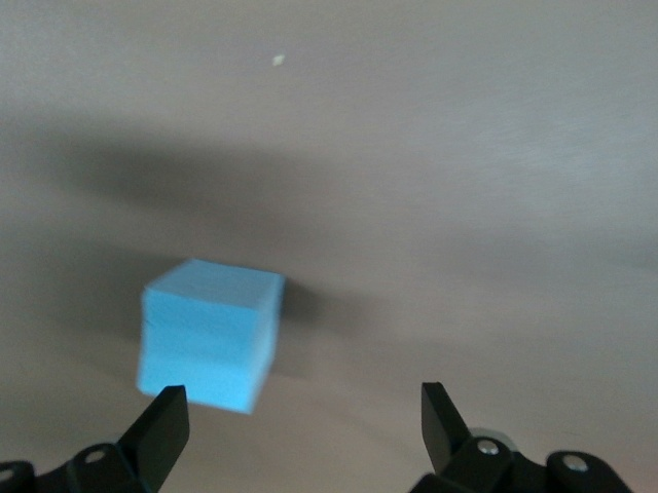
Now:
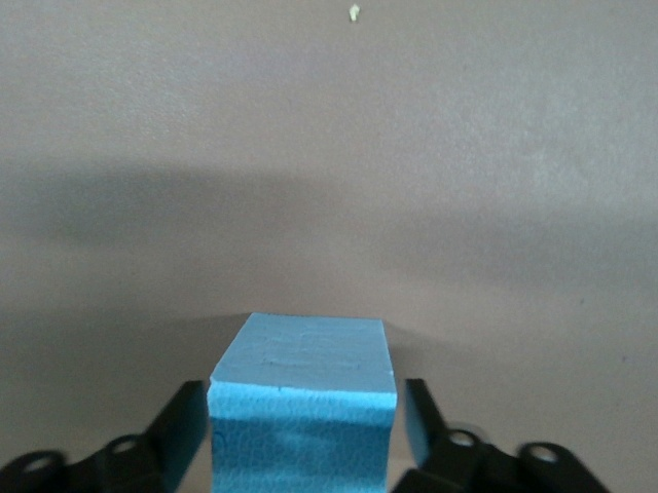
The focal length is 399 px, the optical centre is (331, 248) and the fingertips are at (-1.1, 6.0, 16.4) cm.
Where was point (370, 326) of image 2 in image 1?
[268, 276]
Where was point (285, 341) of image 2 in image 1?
[205, 276]
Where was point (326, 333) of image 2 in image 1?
[237, 276]
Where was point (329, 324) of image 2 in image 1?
[243, 271]
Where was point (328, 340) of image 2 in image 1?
[235, 279]
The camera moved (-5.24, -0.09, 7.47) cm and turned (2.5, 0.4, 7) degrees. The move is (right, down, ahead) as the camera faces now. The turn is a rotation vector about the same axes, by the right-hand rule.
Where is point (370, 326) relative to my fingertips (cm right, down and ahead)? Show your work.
Match in image 1: (268, 276)
Lens distortion: small
With the camera's turn undone = (268, 276) rotated by (-2.5, -0.4, -7) degrees = (270, 301)
Shift in x = 270 - 370 = -100 px
Pixels from centre = 270 - 331 = -61 px
Depth = (focal length * move right - pixels from centre * move ahead) / shift = (399 * (-5.24) - (-61) * 7.47) / (-100) = (-2090.76 - (-455.67)) / (-100) = -1635.09 / (-100) = 16.4 cm
Right of the camera = (x - centre x) * depth / focal length = (370 - 331) * 16.4 / 399 = 1.6 cm
Down from the camera = (y - centre y) * depth / focal length = (326 - 248) * 16.4 / 399 = 3.2 cm
Offset = (right, down, depth) - fingertips = (1.6, 3.2, 16.4) - (-1.1, 6.0, 16.4) = (2.7, -2.8, 0.0) cm
Between the fingers? no
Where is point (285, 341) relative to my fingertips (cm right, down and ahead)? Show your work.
Match in image 1: (205, 276)
Lens distortion: small
With the camera's turn undone = (205, 276) rotated by (-2.5, -0.4, -7) degrees = (207, 309)
Shift in x = 207 - 285 = -78 px
Pixels from centre = 207 - 331 = -124 px
Depth = (focal length * move right - pixels from centre * move ahead) / shift = (399 * (-5.24) - (-124) * 7.47) / (-78) = (-2090.76 - (-926.28)) / (-78) = -1164.48 / (-78) = 14.9 cm
Right of the camera = (x - centre x) * depth / focal length = (285 - 331) * 14.9 / 399 = -1.7 cm
Down from the camera = (y - centre y) * depth / focal length = (341 - 248) * 14.9 / 399 = 3.5 cm
Offset = (right, down, depth) - fingertips = (-1.7, 3.5, 14.9) - (-1.1, 6.0, 16.4) = (-0.6, -2.5, -1.5) cm
Between the fingers? no
